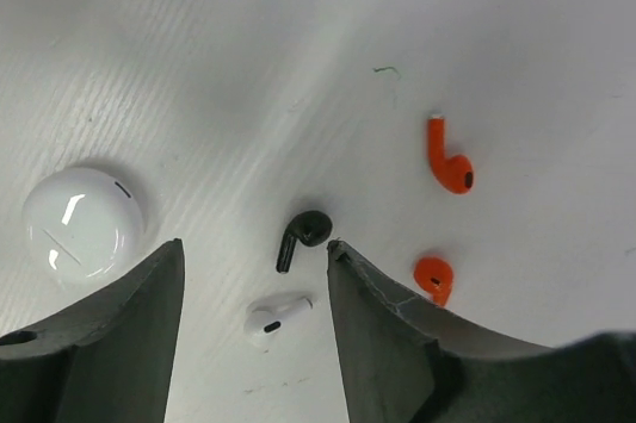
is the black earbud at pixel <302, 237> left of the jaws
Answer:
no
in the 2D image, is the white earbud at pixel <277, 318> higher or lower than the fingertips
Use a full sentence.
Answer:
The white earbud at pixel <277, 318> is lower in the 2D image.
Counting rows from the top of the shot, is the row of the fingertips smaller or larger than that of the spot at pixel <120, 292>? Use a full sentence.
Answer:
The row number is smaller for the fingertips.
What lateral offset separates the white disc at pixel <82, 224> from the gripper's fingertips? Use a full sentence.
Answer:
The arm's lateral step to align the jaws with the white disc at pixel <82, 224> is 6.9 cm left.
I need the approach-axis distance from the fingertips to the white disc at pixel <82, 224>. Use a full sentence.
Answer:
In the gripper's forward direction, the gap from the tips to the white disc at pixel <82, 224> measures 2.6 cm.
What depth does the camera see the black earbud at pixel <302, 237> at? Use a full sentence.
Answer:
In this image, the depth of the black earbud at pixel <302, 237> is roughly 19.3 cm.
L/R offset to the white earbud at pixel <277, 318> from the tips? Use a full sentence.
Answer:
Measured left/right from the fingertips, the white earbud at pixel <277, 318> sits 0.9 cm right.
